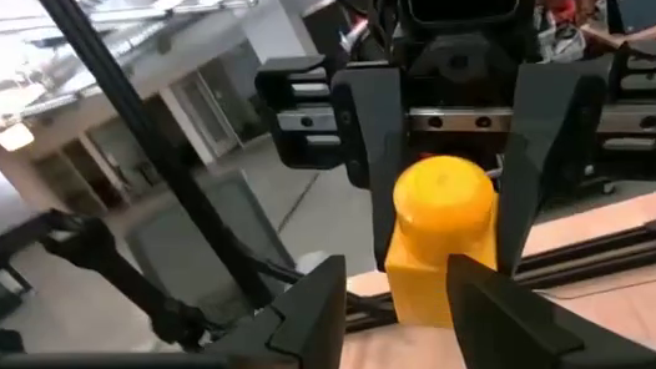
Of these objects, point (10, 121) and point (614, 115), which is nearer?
point (614, 115)

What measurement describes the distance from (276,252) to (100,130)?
493.6 centimetres

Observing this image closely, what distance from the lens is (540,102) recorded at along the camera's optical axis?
0.451 feet

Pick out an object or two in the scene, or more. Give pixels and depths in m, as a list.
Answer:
- block (419,279): 0.111 m

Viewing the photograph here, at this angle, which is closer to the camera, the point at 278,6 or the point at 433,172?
the point at 433,172

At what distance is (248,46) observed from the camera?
555.0 cm

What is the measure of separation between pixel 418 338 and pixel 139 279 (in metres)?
0.578

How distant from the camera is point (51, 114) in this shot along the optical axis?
17.050 feet

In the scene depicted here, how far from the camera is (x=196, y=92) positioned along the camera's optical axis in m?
5.589

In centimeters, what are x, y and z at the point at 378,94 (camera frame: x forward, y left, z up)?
(15.8, -2.0, 3.5)

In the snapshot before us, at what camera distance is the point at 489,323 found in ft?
0.245

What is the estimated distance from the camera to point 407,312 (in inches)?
4.83

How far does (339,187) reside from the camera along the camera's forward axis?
3.979 metres

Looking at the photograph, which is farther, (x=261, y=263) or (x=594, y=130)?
(x=261, y=263)

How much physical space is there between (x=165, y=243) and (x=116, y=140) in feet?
15.164

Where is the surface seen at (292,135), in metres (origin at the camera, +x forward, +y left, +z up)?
(0.200, 0.017, 0.024)

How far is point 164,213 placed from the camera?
1.332 meters

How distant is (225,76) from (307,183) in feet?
7.092
